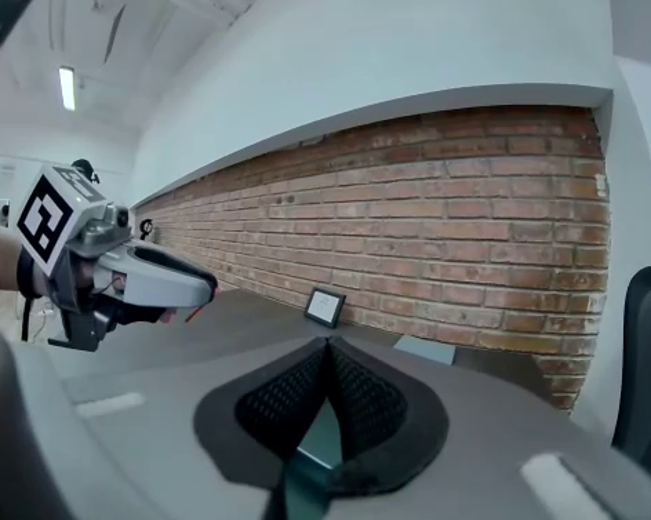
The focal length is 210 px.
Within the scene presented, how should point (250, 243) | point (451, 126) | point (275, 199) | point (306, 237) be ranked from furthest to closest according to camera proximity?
point (250, 243), point (275, 199), point (306, 237), point (451, 126)

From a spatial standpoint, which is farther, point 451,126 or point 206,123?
point 206,123

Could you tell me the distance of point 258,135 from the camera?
0.723m

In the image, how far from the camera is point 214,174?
1191 mm

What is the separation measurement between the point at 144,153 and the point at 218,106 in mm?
2160

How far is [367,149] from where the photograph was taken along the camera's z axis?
0.622m

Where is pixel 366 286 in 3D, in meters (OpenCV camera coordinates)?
(0.130, 0.085, 0.661)

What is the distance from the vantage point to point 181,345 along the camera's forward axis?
495 millimetres

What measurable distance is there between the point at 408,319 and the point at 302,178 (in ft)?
2.080

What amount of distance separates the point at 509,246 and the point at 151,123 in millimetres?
3762

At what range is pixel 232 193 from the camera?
107.1 cm

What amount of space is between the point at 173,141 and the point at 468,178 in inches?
79.23

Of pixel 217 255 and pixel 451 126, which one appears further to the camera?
pixel 217 255

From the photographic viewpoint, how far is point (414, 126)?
526 millimetres

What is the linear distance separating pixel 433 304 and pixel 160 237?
2594 millimetres

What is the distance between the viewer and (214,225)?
3.932ft

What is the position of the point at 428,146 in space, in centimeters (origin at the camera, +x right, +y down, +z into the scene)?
(30.2, -32.6, 51.5)

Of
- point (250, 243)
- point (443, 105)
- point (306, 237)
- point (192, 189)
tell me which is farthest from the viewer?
point (192, 189)

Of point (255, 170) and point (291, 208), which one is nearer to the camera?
point (291, 208)

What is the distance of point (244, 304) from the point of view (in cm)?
82.9

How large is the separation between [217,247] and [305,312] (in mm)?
775

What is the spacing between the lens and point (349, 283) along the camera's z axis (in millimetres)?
693

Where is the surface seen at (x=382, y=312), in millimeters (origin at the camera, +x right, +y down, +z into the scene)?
(178, 166, 634)
